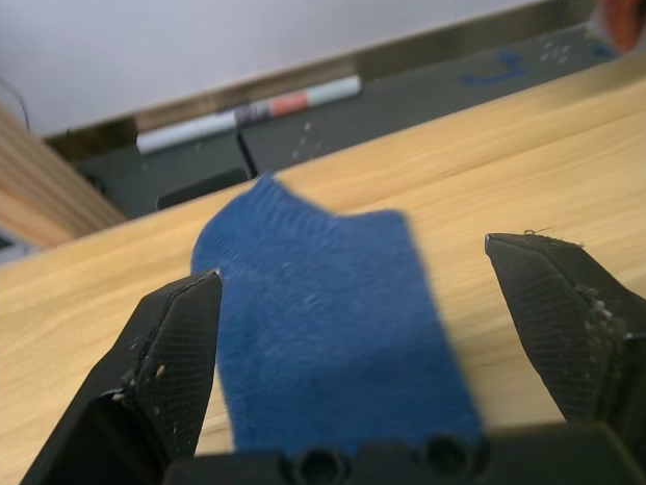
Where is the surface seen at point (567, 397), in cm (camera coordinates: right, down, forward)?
(4.6, 2.9, 7.6)

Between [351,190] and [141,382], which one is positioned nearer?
[141,382]

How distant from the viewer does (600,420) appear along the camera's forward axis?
6.7 cm

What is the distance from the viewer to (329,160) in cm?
21.6

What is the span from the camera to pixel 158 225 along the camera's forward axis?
20.4 centimetres

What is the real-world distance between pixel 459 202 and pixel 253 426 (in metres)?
0.134

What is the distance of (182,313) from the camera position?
0.081m

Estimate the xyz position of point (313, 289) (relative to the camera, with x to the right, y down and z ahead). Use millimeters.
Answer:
(-4, 20, 176)

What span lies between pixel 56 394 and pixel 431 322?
16.0 cm

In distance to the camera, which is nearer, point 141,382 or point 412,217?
point 141,382

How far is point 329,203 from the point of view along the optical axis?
7.95 inches

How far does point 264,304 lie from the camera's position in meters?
0.174

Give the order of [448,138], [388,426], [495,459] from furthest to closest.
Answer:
[448,138] → [388,426] → [495,459]

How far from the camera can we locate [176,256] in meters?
0.194

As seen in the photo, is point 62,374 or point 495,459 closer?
point 495,459

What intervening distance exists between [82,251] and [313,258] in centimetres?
11.8

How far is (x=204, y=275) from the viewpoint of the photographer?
99 mm

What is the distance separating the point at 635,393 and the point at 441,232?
13.0cm

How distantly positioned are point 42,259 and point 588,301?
231mm

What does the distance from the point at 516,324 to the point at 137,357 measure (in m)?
0.082

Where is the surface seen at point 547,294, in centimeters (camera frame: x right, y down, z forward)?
(4.4, 1.0, 7.9)

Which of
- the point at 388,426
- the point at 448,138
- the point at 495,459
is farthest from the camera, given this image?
the point at 448,138

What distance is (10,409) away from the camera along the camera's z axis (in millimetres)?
169
